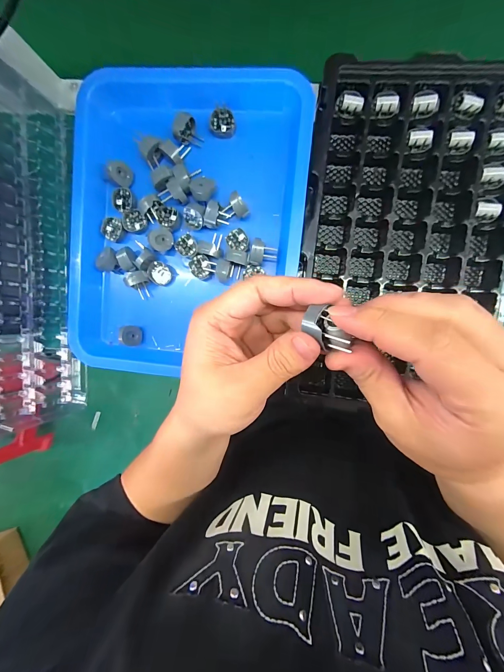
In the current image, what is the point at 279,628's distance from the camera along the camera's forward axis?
0.173 metres

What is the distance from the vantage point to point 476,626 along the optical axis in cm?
17.4

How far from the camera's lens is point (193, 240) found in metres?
0.342

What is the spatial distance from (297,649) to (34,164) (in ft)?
1.577

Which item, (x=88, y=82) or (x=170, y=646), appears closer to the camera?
(x=170, y=646)

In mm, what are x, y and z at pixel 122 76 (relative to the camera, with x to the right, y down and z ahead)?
(-143, -288, 319)

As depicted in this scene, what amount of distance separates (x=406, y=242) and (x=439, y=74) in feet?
0.511

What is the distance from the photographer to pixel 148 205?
1.069 ft

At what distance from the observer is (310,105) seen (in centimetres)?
29.4

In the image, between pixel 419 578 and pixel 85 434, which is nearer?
pixel 419 578

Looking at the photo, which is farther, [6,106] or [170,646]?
[6,106]

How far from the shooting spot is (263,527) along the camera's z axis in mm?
235

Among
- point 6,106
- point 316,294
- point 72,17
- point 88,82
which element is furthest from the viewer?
point 72,17

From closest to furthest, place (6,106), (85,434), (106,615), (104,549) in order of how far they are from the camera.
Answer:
(106,615) < (104,549) < (6,106) < (85,434)

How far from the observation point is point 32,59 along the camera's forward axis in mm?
318

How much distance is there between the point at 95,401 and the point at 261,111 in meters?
1.218

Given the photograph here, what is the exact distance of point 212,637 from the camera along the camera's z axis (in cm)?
16.8

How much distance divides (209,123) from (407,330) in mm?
331

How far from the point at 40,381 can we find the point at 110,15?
0.632 metres

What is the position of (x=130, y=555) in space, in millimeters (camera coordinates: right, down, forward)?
(-98, 176, 231)

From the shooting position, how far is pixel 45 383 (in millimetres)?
348

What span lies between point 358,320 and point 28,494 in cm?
188.8

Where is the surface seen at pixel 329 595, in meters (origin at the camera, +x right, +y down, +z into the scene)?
(0.054, 0.181, 0.201)
